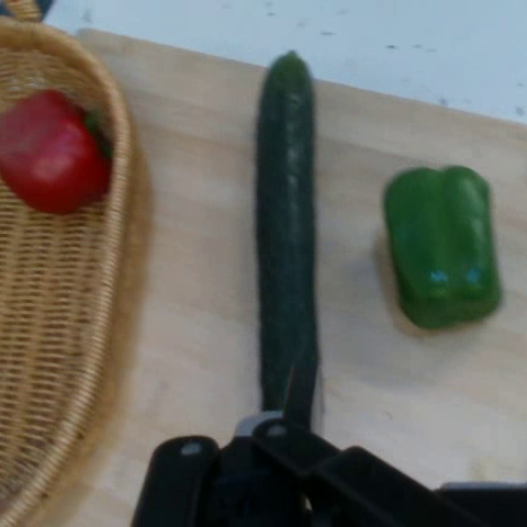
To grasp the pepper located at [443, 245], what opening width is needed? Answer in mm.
55 millimetres

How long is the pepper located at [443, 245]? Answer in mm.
89 millimetres

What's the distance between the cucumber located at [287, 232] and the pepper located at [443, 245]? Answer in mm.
99 millimetres

